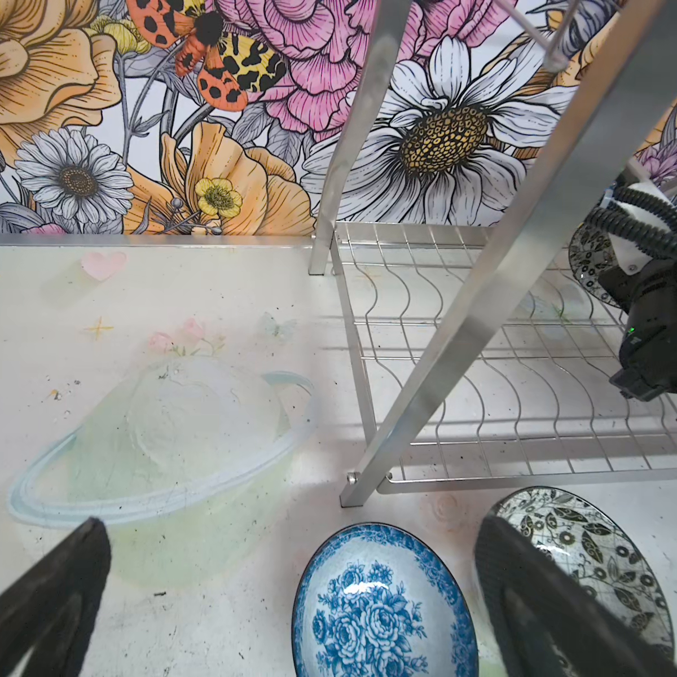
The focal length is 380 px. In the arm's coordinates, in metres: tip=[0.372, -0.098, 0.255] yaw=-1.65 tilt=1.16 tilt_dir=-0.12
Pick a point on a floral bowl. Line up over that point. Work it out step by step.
Floral bowl: pixel (382, 616)
Going straight down, the gripper lands at: (262, 624)
Gap right in the image: about 0.089 m
Gap up in the image: about 0.003 m
Image right, in the arm's axes = (cos(yaw), sin(yaw)) = (cos(-1.65), sin(-1.65)) = (-0.079, -0.997)
Image up, in the arm's axes = (-sin(yaw), cos(yaw)) = (0.997, -0.079)
Move = gap right * image right + gap up * image up = 0.089 * (-0.079, -0.997) + 0.003 * (0.997, -0.079) = (-0.004, -0.089) m
Goal = tip + move = (0.372, -0.098) + (-0.004, -0.089) = (0.368, -0.187) m
Length of the move = sqrt((-0.004)^2 + (-0.089)^2) = 0.089 m
Lined up before moving (within 0.02 m)? 0.089 >= 0.02, so no
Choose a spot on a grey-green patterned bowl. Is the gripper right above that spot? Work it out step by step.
Grey-green patterned bowl: pixel (570, 530)
Going straight down, the gripper lands at: (262, 624)
Gap right in the image: about 0.239 m
Gap up in the image: about 0.051 m
Image right, in the arm's axes = (cos(yaw), sin(yaw)) = (cos(-1.65), sin(-1.65)) = (-0.079, -0.997)
Image up, in the arm's axes = (-sin(yaw), cos(yaw)) = (0.997, -0.079)
Move = gap right * image right + gap up * image up = 0.239 * (-0.079, -0.997) + 0.051 * (0.997, -0.079) = (0.032, -0.242) m
Goal = tip + move = (0.372, -0.098) + (0.032, -0.242) = (0.404, -0.340) m
Length of the move = sqrt(0.032^2 + (-0.242)^2) = 0.244 m
Lined up (within 0.02 m)? 0.244 >= 0.02, so no
